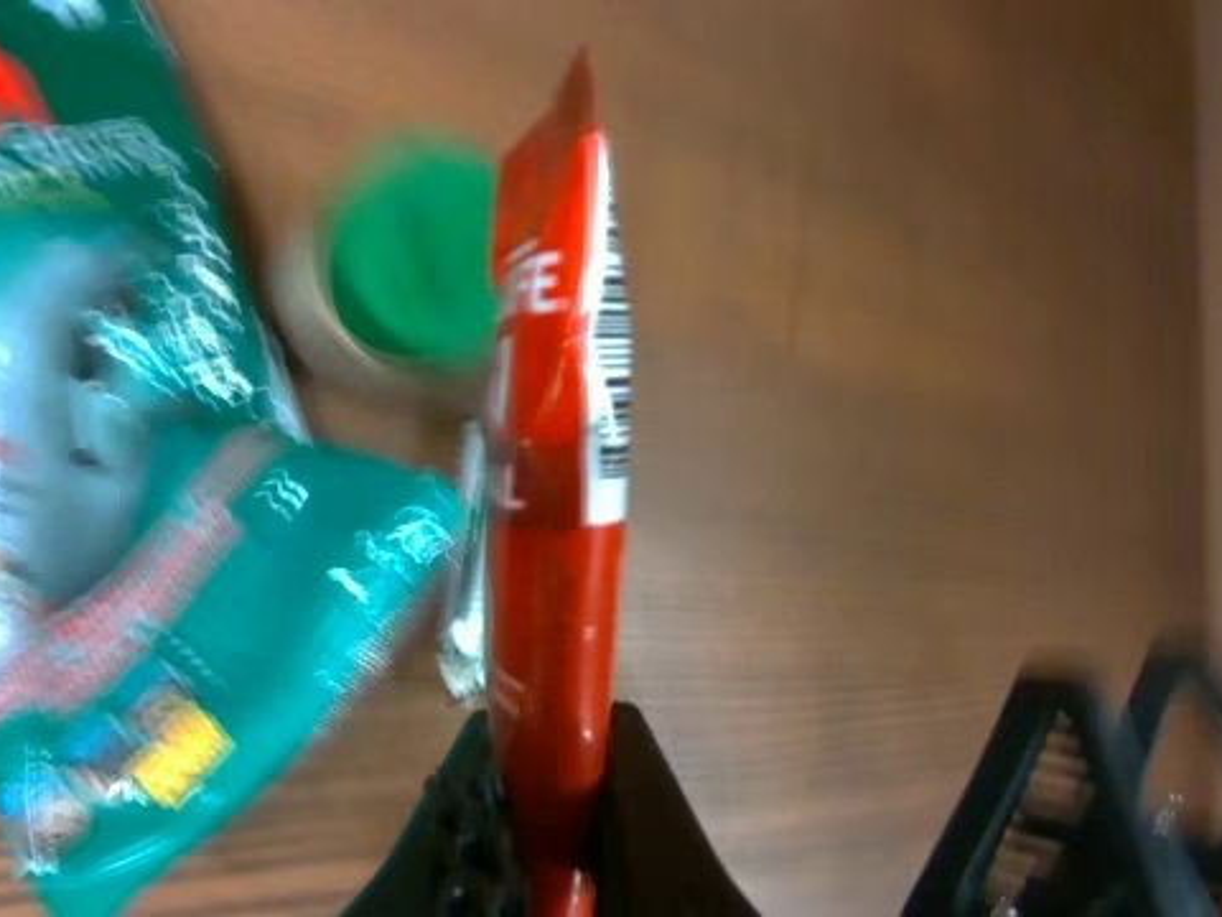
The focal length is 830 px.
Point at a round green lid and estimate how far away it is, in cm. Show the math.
Pixel: (408, 220)
Edges: (406, 144), (410, 360)
Apparent size = sqrt((410 - 406)**2 + (360 - 144)**2) = 216 px
Real size ~ 6.3 cm
Depth = focal length * real size / apparent size = 830 * 6.3 / 216 = 24.2 cm
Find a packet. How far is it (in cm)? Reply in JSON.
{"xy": [146, 569], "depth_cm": 24.0}
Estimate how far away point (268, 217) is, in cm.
30.4
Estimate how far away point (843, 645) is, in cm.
44.2
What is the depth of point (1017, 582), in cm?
52.8
